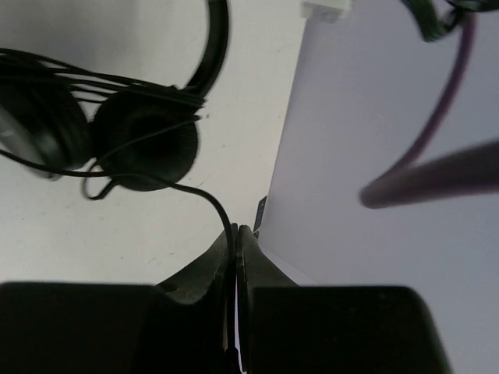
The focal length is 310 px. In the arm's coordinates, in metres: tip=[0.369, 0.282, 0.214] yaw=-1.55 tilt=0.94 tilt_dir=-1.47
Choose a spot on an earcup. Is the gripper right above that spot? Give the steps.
Earcup: at (129, 116)
Going straight down, the gripper lands at: (33, 99)
Gap right in the picture ≈ 0.017 m
Gap up in the picture ≈ 0.014 m (as if seen from straight overhead; perspective puts the point's pixel below the landing spot)
Picture right, in the arm's axes = (cos(yaw), sin(yaw)) = (cos(-1.55), sin(-1.55)) = (0.021, -1.000)
Picture up, in the arm's axes = (-sin(yaw), cos(yaw)) = (1.000, 0.021)
Move = gap right × picture right + gap up × picture up = 0.017 × (0.021, -1.000) + 0.014 × (1.000, 0.021) = (0.014, -0.017) m
New position = tip + move = (0.369, 0.282) + (0.014, -0.017) = (0.383, 0.265) m
Length of the move = √(0.014² + (-0.017)²) = 0.022 m
Lined up (within 0.02 m)? 0.022 ≥ 0.02, so no
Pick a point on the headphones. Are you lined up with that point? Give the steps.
Headphones: at (45, 128)
Going straight down, the gripper lands at: (33, 99)
Gap right in the picture ≈ -0.027 m (as if seen from straight overhead; perspective puts the point's pixel right of the landing spot)
Gap up in the picture ≈ 0.028 m (as if seen from straight overhead; perspective puts the point's pixel below the landing spot)
Picture right, in the arm's axes = (cos(yaw), sin(yaw)) = (cos(-1.55), sin(-1.55)) = (0.021, -1.000)
Picture up, in the arm's axes = (-sin(yaw), cos(yaw)) = (1.000, 0.021)
Move = gap right × picture right + gap up × picture up = -0.027 × (0.021, -1.000) + 0.028 × (1.000, 0.021) = (0.027, 0.028) m
New position = tip + move = (0.369, 0.282) + (0.027, 0.028) = (0.396, 0.310) m
Length of the move = √(0.027² + 0.028²) = 0.039 m
Lined up (within 0.02 m)? 0.039 ≥ 0.02, so no
